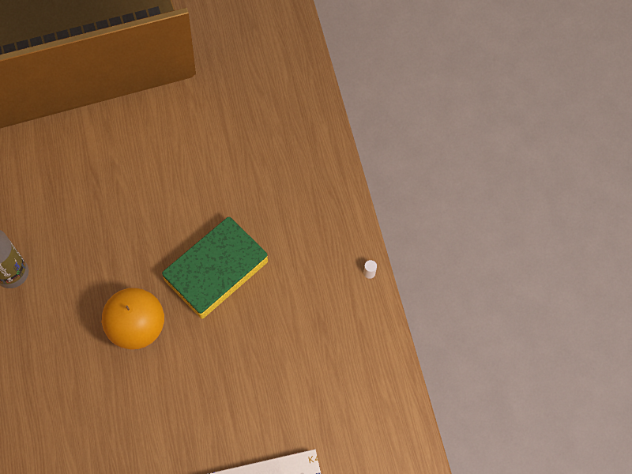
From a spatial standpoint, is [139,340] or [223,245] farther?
[223,245]

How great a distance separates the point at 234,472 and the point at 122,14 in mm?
673

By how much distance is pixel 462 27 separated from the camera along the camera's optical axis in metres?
2.191

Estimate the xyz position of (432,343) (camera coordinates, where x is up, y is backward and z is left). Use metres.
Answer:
(-0.216, -1.877, -0.236)

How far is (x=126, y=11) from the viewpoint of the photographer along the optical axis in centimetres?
132.9

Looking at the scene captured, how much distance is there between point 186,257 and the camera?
1.163 m

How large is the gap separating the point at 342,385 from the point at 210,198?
0.304 m

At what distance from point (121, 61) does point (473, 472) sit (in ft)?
3.465

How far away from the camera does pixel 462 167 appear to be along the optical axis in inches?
80.30

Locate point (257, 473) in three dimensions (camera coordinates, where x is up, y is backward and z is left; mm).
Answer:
(-270, -1056, 66)

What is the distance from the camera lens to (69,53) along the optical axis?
1.113 m

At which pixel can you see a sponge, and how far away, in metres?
[215,267], 1.158 metres

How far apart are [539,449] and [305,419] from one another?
84.1 cm

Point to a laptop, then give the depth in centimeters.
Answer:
(88,54), 113.3 centimeters

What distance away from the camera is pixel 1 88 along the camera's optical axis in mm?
1145

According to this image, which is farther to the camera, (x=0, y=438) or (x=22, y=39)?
(x=22, y=39)

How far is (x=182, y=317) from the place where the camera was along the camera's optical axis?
45.58 inches

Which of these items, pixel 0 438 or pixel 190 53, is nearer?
pixel 0 438

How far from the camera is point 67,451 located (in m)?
1.089
